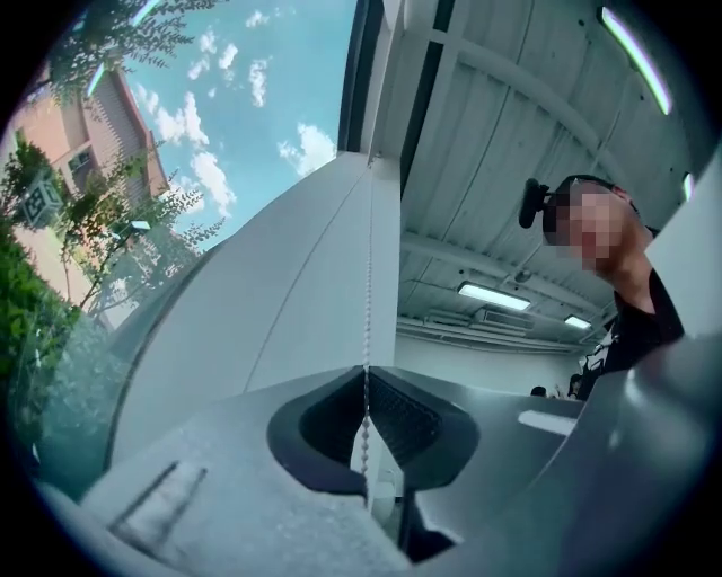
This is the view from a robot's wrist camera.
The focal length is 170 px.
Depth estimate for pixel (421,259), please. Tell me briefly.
Estimated at 1.95 m.
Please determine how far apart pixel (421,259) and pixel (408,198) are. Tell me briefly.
Best guess: 0.86 m.
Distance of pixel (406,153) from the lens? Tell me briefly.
Approximately 1.06 m.
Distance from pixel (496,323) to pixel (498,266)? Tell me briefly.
Approximately 1.21 m.
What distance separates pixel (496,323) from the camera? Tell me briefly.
The camera is 2.27 m from pixel (496,323).
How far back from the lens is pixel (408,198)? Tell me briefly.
Close to 1.26 m.
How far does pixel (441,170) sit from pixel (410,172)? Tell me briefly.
0.34 m
